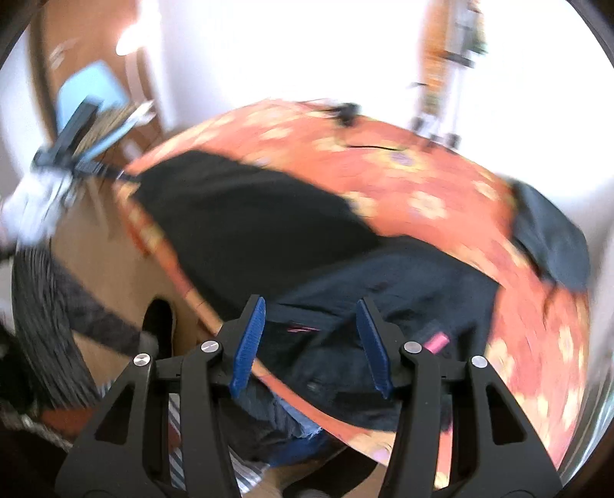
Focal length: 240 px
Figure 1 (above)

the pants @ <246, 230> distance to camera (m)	0.32
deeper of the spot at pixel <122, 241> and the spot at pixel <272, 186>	spot at pixel <122, 241>
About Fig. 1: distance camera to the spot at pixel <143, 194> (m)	0.39
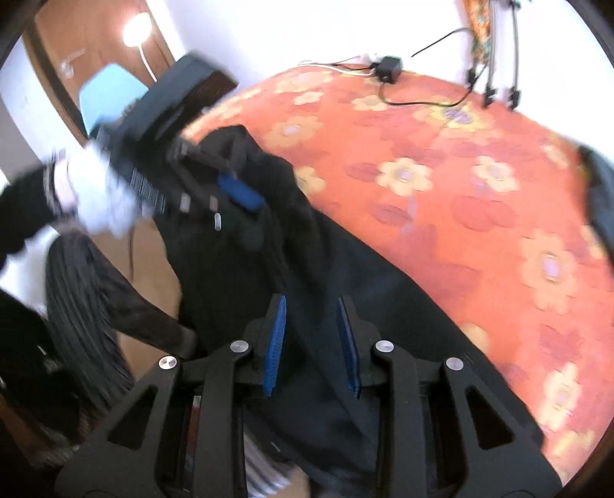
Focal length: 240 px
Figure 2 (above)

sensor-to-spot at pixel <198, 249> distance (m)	0.25
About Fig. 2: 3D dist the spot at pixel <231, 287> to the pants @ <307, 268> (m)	0.08
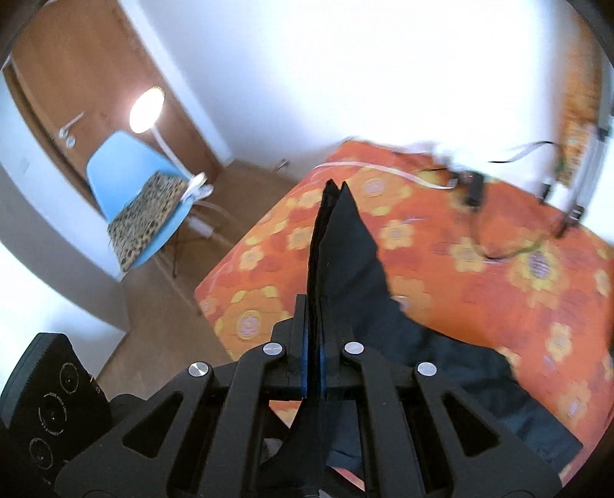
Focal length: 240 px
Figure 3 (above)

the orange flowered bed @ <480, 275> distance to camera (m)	0.32
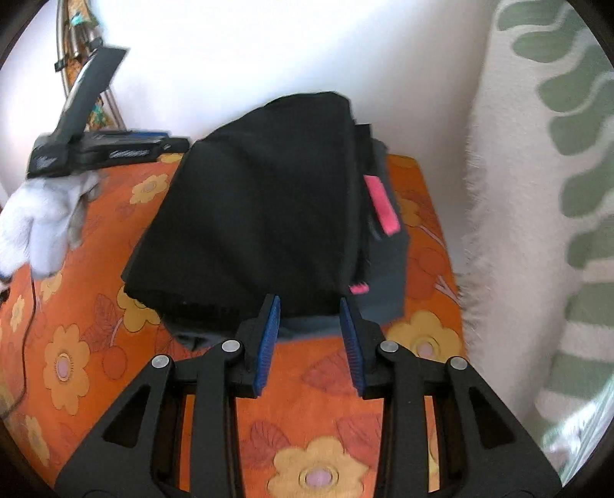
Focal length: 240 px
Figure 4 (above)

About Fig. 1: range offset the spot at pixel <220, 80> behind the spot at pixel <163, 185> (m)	0.51
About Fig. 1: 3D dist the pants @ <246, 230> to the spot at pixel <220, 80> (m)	1.05
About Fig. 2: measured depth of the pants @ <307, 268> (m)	0.20
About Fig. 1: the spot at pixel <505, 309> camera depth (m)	0.24
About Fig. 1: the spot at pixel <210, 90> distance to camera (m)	1.01
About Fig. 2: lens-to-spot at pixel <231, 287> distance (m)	0.21
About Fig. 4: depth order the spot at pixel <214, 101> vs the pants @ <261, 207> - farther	spot at pixel <214, 101>
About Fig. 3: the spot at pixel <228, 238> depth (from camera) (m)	1.19
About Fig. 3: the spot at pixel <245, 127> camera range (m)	1.15
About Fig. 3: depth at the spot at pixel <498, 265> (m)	0.31
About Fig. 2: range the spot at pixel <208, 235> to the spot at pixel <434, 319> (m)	0.24
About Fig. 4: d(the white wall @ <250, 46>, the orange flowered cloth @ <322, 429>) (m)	0.40
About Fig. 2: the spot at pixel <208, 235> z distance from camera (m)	0.25
